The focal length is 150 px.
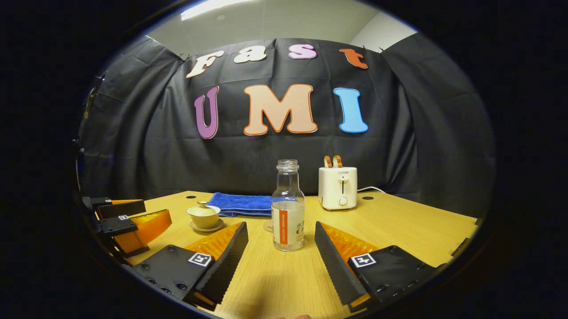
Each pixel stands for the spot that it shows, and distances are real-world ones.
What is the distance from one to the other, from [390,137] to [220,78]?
1.081 meters

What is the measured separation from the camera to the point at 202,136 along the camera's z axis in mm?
685

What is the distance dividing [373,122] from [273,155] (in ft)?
1.846

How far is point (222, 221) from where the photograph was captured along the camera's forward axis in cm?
31.7

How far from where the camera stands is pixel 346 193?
43.0 centimetres

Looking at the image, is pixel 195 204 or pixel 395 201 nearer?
pixel 395 201

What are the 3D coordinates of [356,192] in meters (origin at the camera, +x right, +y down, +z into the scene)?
(0.248, 0.113, 0.432)

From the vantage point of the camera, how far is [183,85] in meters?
0.676

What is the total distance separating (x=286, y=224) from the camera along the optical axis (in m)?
0.219

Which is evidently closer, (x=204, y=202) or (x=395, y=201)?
(x=204, y=202)

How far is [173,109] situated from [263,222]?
3.209 ft

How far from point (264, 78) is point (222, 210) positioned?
76.8 centimetres

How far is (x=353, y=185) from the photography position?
1.401 feet

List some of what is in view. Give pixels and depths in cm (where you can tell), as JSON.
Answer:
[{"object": "wooden table", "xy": [412, 230]}, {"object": "white toaster", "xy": [337, 187], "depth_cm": 43.7}, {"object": "teacup", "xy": [203, 215], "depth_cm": 26.6}, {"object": "clear water bottle", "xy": [288, 208]}]

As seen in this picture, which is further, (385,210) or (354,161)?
(354,161)

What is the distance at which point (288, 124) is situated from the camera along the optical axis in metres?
0.647

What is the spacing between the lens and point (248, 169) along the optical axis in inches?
27.51

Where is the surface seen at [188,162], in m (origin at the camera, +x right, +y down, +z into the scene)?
(-0.576, -0.006, 0.710)
